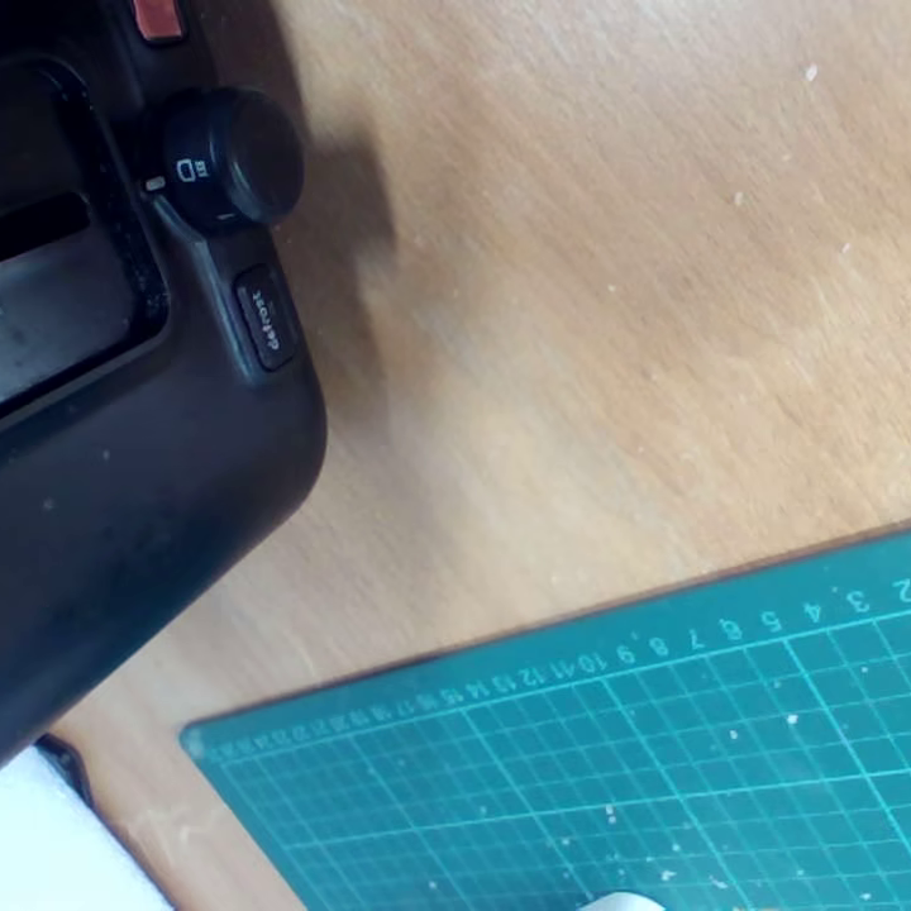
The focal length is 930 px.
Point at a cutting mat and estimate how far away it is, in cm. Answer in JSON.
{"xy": [762, 758], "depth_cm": 33.6}
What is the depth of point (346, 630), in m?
0.411
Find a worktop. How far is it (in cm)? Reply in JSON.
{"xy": [634, 316], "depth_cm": 27.7}
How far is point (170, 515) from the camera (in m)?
0.239
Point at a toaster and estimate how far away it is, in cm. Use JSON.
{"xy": [1, 530], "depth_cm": 19.5}
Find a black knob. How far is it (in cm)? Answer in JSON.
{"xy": [237, 158], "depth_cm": 23.1}
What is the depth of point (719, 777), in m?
0.350
